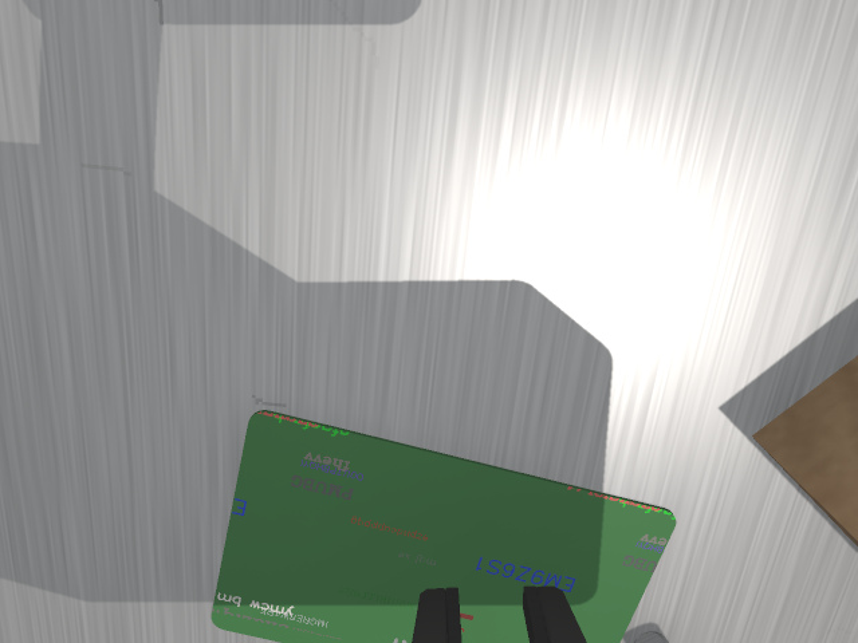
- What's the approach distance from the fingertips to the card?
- Approx. 1.0 cm.
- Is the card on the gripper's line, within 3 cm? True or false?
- True.
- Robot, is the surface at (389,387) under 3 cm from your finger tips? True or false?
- False.
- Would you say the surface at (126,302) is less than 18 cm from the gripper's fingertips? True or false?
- True.
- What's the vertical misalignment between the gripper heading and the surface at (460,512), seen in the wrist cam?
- Offset is 1.2 cm up.
